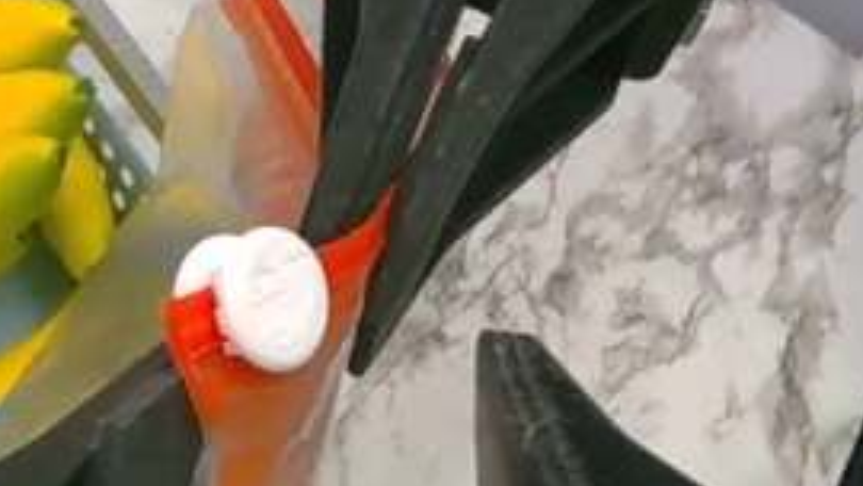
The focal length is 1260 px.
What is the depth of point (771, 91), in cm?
72.6
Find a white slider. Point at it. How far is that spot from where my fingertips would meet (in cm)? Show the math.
Where the fingertips would meet: at (340, 361), depth ~ 14.9 cm
White slider: at (247, 302), depth ~ 13.6 cm
Forward = object depth - fingertip depth = 13.6 - 14.9 = -1.3 cm
Right of the fingertips ~ -0.9 cm
Down from the fingertips ~ -0.8 cm
Straight-line distance = sqrt(forward**2 + right**2 + down**2) = sqrt((-1.3)**2 + (-0.9)**2 + (-0.8)**2) = 1.8 cm
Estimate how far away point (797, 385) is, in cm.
60.3
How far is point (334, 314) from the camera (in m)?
0.152
